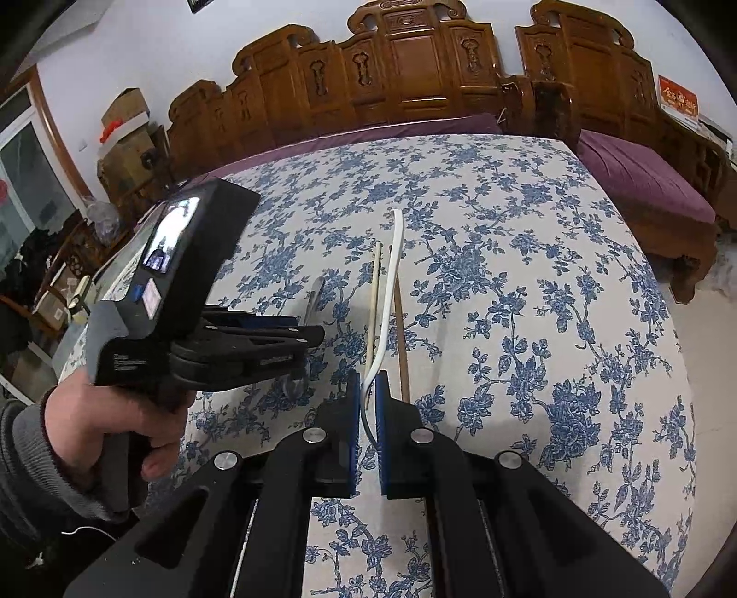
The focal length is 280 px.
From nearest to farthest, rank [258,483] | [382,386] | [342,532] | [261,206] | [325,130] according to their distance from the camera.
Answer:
[258,483] → [382,386] → [342,532] → [261,206] → [325,130]

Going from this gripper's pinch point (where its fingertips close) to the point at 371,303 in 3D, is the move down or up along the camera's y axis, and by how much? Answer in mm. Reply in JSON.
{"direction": "up", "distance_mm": 43}

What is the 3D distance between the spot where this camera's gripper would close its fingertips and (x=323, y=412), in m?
0.041

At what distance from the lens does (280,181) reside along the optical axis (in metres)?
0.563

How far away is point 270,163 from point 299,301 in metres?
0.600

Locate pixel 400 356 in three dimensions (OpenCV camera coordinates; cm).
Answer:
(2.7, 3.7, 22.8)

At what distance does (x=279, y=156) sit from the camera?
111.3cm

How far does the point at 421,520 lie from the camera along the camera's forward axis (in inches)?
5.66

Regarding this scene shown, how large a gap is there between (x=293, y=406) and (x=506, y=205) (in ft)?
1.120

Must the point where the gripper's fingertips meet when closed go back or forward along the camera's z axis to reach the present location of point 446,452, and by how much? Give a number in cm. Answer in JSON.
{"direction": "back", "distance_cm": 5.9}

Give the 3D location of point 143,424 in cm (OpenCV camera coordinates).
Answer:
(-12.1, 6.2, 10.9)

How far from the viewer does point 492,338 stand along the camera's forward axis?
215mm

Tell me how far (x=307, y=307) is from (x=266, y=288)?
7.7 centimetres

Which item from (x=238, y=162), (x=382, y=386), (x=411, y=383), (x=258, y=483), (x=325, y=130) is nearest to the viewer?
(x=258, y=483)

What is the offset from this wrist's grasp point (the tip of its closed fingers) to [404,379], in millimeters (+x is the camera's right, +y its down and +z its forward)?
(28, 17, 85)

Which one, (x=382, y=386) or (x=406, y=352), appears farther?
(x=406, y=352)

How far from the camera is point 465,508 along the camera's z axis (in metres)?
0.050

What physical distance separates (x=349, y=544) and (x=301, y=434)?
0.443ft

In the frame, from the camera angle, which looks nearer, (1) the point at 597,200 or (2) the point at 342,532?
(2) the point at 342,532

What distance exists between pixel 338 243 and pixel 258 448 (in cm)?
25.2

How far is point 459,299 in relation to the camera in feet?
0.815

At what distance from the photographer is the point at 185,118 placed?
4.191 feet

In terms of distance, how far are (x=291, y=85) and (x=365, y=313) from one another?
4.648ft

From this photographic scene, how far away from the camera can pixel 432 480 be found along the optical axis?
63mm

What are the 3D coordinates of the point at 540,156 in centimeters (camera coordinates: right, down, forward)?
(32.3, -28.8, 40.0)

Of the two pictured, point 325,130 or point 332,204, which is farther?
point 325,130

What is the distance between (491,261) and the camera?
10.55 inches
